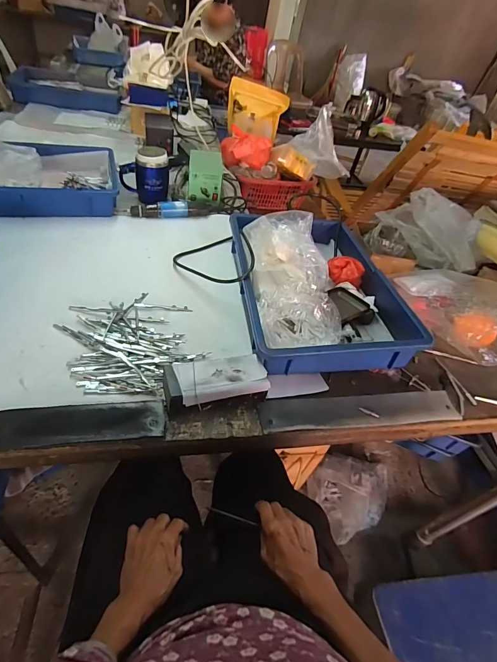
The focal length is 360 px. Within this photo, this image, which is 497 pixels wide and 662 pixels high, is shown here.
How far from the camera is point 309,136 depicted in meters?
1.253

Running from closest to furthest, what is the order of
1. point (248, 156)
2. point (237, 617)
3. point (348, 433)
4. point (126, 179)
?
point (237, 617), point (348, 433), point (126, 179), point (248, 156)

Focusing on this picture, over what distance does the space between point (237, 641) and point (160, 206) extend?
865 mm

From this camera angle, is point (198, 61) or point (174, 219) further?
point (198, 61)

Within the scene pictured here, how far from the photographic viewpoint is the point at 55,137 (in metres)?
1.149

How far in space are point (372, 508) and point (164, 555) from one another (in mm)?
914

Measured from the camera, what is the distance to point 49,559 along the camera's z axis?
945 mm

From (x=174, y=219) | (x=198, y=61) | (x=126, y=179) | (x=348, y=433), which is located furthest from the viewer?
(x=198, y=61)

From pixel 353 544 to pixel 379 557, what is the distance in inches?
2.93

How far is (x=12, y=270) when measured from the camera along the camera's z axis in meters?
0.668

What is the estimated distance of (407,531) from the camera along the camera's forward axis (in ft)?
3.795

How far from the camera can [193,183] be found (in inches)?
38.16

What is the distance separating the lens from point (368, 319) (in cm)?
72.9

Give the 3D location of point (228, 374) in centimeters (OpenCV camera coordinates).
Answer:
(-3.3, 6.3, 54.1)

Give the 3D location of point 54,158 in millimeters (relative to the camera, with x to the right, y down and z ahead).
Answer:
(-534, -474, 924)

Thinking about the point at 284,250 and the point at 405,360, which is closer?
the point at 405,360

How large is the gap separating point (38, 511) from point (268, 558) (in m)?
0.844

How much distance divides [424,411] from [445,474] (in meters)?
0.911

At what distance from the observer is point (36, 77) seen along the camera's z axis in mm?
1537

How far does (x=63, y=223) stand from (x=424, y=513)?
137.1 cm

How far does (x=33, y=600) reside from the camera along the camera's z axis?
2.728ft

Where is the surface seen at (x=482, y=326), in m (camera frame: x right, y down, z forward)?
(0.389, -0.011, 0.638)
